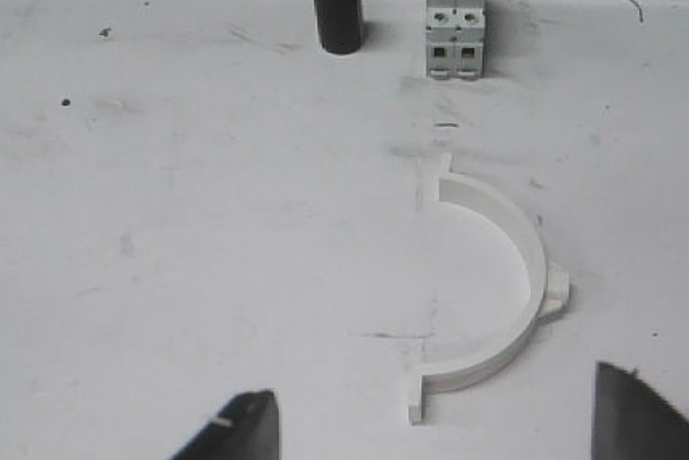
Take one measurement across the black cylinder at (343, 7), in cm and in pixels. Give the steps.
Actual size ~ 2.7 cm
Endpoints: (316, 9), (361, 6)
Size in pixels = sqrt((361 - 316)**2 + (9 - 6)**2) = 45 px
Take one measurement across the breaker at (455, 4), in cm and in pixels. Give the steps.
Actual size ~ 3.4 cm
Endpoints: (427, 4), (484, 4)
Size in pixels = 484 - 427 = 57 px
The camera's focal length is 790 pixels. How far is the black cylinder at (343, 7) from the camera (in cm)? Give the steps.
Depth = focal length * actual size / size in pixels = 790 * 2.7 / 45 = 47.4 cm
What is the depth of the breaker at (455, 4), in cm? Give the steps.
Depth = focal length * actual size / size in pixels = 790 * 3.4 / 57 = 47.1 cm
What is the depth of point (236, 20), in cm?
53.2
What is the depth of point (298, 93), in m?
0.49
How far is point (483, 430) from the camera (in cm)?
36.6
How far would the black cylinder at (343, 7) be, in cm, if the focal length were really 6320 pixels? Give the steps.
Depth = focal length * actual size / size in pixels = 6320 * 2.7 / 45 = 379.2 cm
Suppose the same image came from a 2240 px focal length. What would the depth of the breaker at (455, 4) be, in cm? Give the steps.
Depth = focal length * actual size / size in pixels = 2240 * 3.4 / 57 = 133.6 cm
